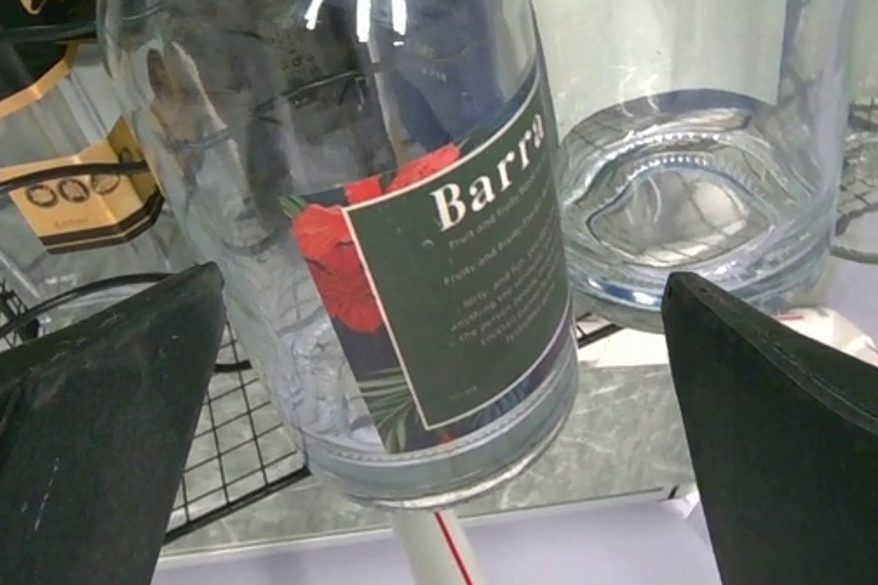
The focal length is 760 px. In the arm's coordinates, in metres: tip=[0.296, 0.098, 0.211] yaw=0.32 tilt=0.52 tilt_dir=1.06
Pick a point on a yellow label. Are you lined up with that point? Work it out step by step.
Yellow label: pixel (86, 211)
Going straight down, the gripper lands at: (426, 271)
Error right in the image ≈ -0.075 m
Error up in the image ≈ -0.036 m, ignoring height (the point only appears above the landing spot because of the viewpoint)
Image right, in the arm's axes = (cos(yaw), sin(yaw)) = (cos(0.32), sin(0.32)) = (0.949, 0.315)
Image up, in the arm's axes = (-sin(yaw), cos(yaw)) = (-0.315, 0.949)
Move = error right * image right + error up * image up = -0.075 * (0.949, 0.315) + (-0.036) * (-0.315, 0.949) = (-0.060, -0.058) m
Goal = tip + move = (0.296, 0.098) + (-0.060, -0.058) = (0.236, 0.040) m
Length of the move = sqrt((-0.060)^2 + (-0.058)^2) = 0.083 m
Lined up (within 0.02 m)? 0.083 >= 0.02, so no
